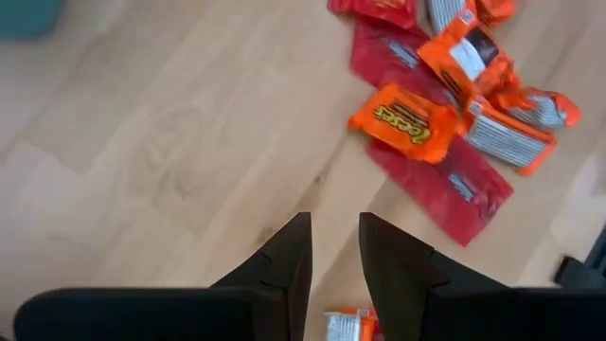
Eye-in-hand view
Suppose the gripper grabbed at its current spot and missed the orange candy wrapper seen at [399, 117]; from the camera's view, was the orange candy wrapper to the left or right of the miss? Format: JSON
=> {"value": "right"}
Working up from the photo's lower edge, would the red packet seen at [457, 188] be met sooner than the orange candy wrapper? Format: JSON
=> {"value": "yes"}
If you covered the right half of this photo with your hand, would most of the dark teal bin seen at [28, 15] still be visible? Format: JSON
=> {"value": "yes"}
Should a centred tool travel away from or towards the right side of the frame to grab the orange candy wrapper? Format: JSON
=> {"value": "towards"}
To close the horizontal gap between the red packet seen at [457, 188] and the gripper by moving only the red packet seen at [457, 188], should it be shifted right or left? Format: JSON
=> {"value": "left"}
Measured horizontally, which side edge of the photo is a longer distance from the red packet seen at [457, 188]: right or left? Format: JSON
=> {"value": "left"}
